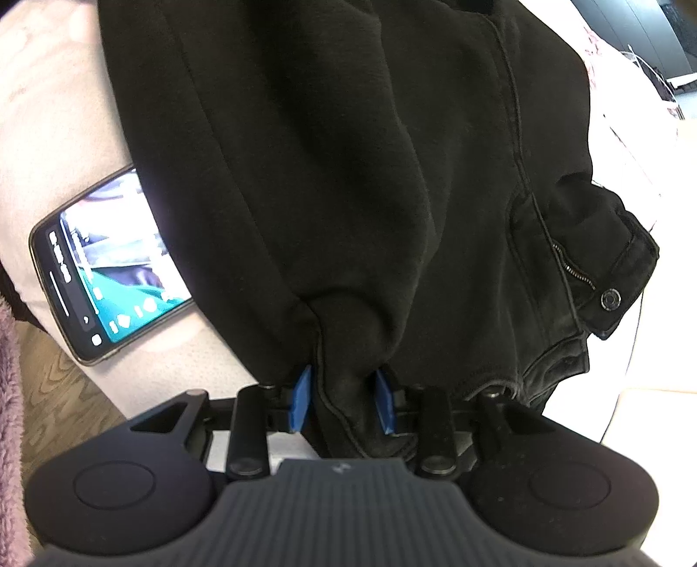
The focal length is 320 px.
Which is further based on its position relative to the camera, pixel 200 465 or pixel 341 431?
pixel 341 431

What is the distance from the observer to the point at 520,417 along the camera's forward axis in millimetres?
73

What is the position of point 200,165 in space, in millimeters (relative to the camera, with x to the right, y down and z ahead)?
(-57, -50, 113)

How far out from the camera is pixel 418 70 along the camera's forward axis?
14.0 cm

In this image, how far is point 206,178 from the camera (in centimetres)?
11.5

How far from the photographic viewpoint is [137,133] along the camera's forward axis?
0.10m

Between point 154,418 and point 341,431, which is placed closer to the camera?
point 154,418

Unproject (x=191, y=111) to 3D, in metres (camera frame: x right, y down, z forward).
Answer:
(-0.061, -0.072, 0.105)

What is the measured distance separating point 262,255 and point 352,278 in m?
0.04

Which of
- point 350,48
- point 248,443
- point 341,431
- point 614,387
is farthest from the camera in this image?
point 614,387

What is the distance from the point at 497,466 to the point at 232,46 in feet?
0.55

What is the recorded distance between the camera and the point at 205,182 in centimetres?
11.6

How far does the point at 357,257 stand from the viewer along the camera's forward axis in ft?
0.45

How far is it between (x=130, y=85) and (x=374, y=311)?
0.15 meters

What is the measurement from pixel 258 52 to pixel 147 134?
0.191 feet

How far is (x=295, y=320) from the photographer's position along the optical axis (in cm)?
13.8

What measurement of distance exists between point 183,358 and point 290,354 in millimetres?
63

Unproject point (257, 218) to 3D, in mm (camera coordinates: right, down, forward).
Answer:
(-36, -30, 129)

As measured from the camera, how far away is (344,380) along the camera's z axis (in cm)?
13.6

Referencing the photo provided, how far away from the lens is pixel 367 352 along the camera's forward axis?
138mm

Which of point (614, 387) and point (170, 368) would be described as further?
point (614, 387)

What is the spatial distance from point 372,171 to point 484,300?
0.13 metres

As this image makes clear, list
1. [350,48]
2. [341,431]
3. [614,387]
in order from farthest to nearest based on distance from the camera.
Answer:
1. [614,387]
2. [341,431]
3. [350,48]
